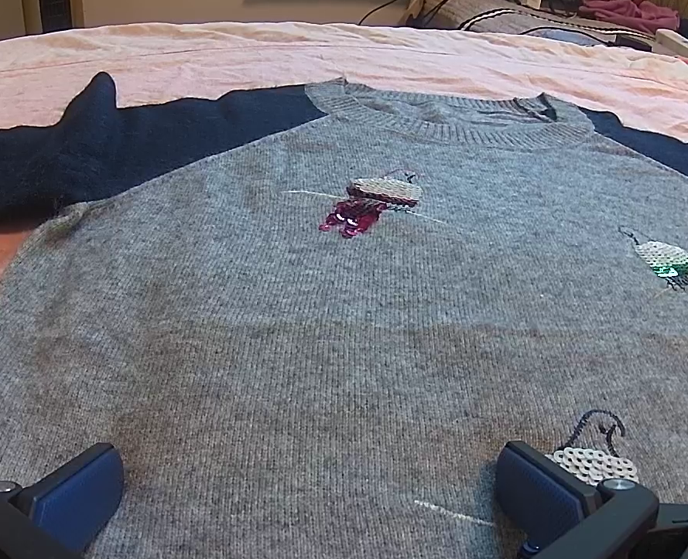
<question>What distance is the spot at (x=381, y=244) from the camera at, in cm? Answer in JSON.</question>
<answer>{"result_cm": 22.9}</answer>
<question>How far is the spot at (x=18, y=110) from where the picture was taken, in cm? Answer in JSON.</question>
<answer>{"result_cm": 36.4}</answer>
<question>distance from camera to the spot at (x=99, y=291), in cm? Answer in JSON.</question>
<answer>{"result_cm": 19.0}</answer>
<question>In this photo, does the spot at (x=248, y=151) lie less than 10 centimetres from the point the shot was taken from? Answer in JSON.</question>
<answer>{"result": false}</answer>
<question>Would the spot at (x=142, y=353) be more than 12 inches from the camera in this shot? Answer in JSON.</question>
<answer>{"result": false}</answer>
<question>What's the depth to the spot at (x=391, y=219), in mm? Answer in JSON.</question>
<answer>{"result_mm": 244}</answer>
